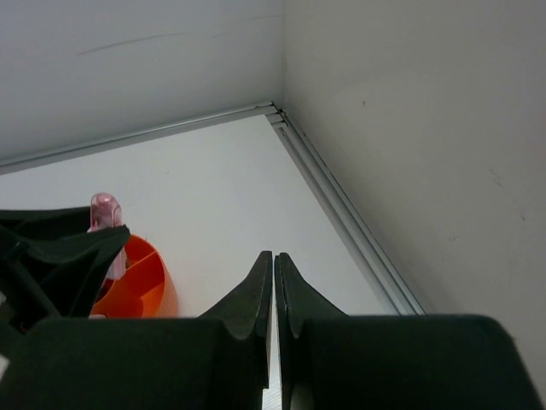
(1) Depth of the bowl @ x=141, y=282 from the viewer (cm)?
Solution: 38.9 cm
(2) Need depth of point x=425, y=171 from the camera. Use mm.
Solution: 400 mm
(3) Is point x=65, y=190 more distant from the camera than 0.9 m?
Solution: no
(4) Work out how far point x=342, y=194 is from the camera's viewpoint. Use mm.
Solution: 589 mm
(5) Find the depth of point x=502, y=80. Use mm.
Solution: 282 mm
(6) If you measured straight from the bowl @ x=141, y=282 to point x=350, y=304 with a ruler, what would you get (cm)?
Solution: 26.5 cm
